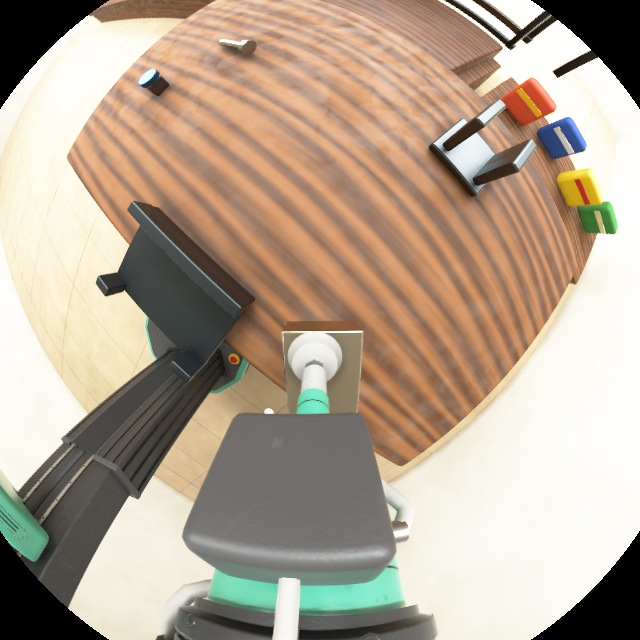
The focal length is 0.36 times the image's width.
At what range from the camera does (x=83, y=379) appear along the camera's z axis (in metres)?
1.270

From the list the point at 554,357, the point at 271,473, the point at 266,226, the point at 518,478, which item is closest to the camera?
the point at 271,473

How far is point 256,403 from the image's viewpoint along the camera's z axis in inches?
49.58

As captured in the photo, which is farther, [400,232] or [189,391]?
[189,391]

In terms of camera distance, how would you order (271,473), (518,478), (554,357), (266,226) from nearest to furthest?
(271,473), (266,226), (518,478), (554,357)

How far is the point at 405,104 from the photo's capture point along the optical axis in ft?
0.729

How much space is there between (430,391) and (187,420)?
683mm

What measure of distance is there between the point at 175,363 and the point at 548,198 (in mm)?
709

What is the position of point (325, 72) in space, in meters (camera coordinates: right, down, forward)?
(0.008, -0.379, 0.206)

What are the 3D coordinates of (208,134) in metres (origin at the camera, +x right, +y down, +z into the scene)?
(-0.165, -0.274, 0.235)

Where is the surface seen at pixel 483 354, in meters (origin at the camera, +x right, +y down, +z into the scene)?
(0.286, 0.060, 0.331)

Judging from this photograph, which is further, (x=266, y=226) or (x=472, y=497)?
(x=472, y=497)

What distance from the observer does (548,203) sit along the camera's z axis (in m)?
0.250

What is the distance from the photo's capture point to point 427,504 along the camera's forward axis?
1098 millimetres

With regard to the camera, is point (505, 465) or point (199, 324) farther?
point (505, 465)

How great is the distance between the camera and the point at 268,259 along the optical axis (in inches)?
11.43

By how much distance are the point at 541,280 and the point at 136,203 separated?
0.672 meters

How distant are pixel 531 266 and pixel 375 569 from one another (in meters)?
0.481

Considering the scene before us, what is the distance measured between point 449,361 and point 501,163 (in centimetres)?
30.6

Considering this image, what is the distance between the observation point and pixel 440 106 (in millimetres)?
218

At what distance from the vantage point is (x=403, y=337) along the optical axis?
1.051 ft

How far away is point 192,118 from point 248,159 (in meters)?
0.144

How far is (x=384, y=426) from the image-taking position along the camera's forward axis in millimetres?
366
